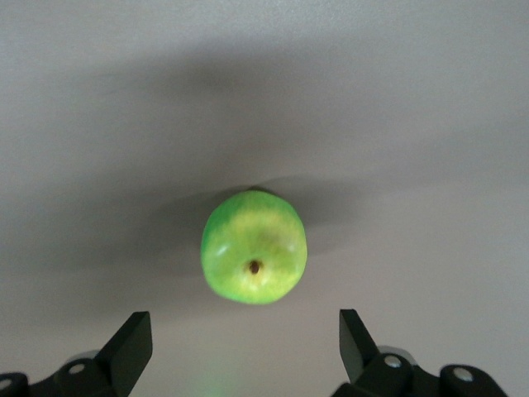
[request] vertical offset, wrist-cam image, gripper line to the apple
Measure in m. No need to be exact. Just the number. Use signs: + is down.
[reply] -0.03
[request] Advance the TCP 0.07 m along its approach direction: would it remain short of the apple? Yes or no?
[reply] No.
